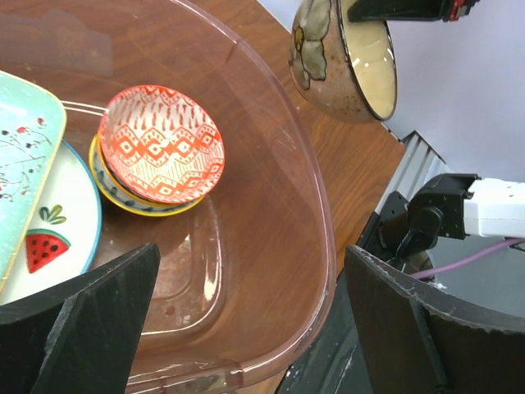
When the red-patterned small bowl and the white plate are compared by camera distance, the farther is the red-patterned small bowl.
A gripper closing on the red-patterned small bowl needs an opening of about 4.5 inches.
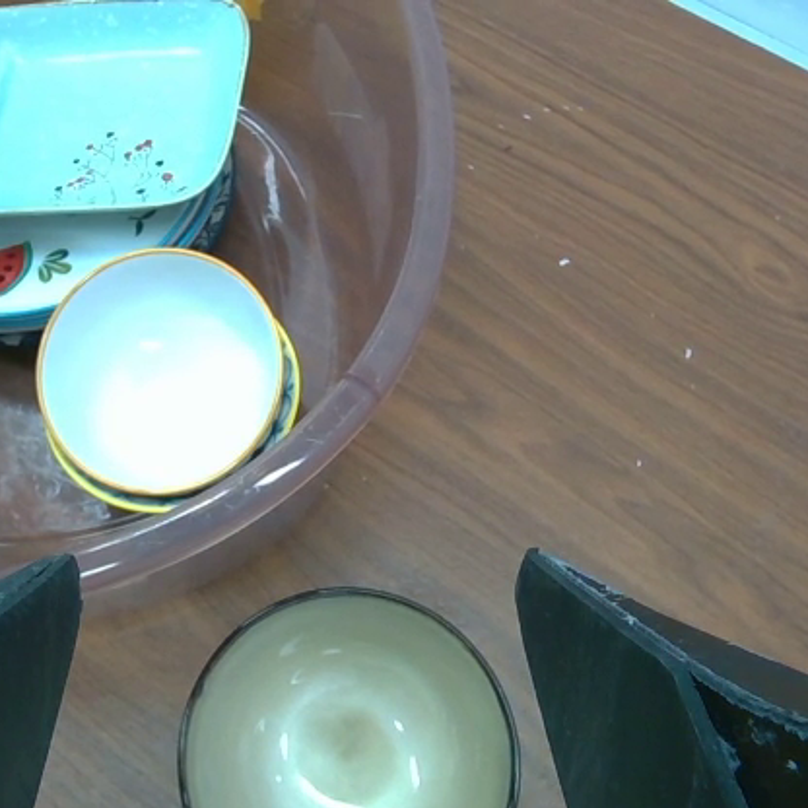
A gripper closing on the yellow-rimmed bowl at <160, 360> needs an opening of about 4.4 inches.
